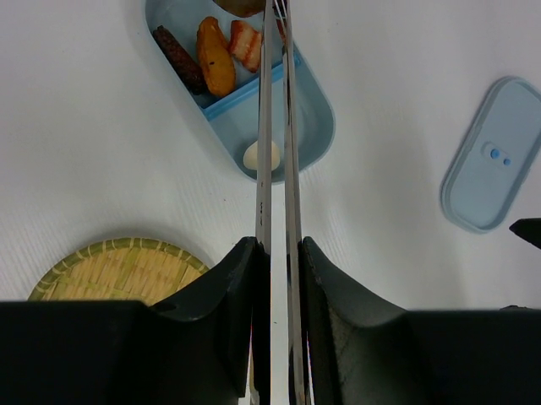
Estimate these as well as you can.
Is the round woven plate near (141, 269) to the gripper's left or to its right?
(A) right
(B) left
B

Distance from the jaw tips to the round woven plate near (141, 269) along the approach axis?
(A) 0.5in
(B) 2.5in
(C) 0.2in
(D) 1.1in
B

